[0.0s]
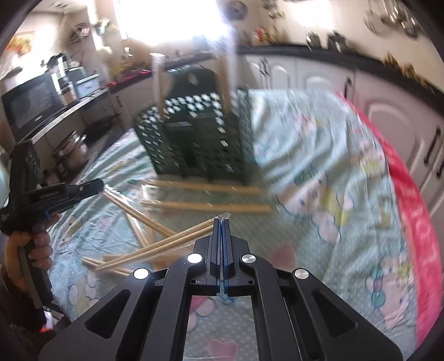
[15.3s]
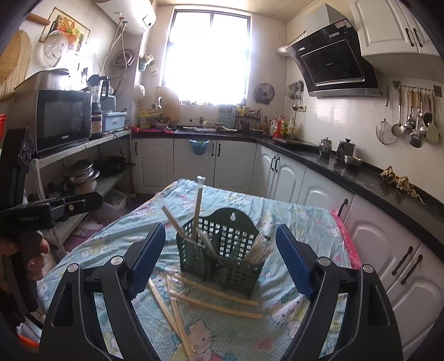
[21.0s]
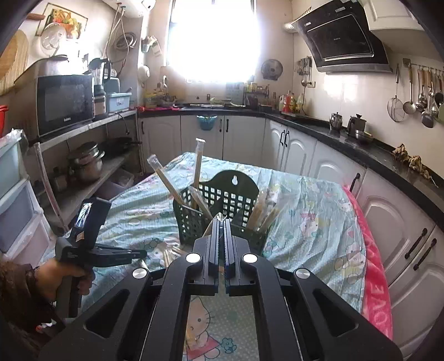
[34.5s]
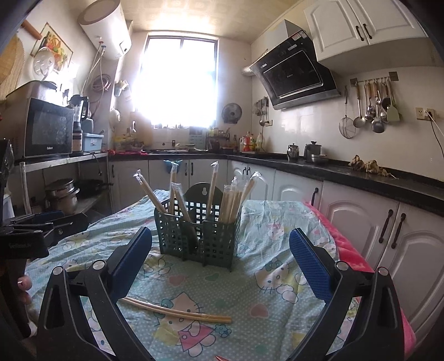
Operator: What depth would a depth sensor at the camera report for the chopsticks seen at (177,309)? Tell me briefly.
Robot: Its depth is about 8.1 inches.
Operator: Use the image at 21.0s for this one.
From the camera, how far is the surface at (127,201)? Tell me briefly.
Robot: About 18.3 inches from the camera.
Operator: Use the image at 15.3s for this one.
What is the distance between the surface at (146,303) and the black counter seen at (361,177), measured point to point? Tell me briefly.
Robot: My estimate is 37.4 inches.
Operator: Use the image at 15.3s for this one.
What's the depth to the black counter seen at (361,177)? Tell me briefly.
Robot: 24.5 inches.
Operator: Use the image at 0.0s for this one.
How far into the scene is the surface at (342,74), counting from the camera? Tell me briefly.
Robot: Looks like 16.7 inches.
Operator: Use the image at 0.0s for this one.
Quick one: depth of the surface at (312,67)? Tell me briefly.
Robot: Close to 22.5 inches.
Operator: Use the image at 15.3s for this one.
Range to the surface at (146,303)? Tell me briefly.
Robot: Close to 9.9 inches.
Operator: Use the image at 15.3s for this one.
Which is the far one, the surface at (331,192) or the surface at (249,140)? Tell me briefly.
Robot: The surface at (249,140) is the more distant one.
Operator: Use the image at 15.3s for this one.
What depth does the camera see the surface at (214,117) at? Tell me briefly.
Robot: About 79.6 inches from the camera.
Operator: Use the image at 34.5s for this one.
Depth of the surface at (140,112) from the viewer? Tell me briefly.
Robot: I'd say 74.3 inches.
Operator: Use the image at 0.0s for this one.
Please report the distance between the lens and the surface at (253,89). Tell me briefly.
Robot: Around 53.3 inches.
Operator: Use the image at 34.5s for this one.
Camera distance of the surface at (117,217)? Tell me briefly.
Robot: Close to 20.2 inches.
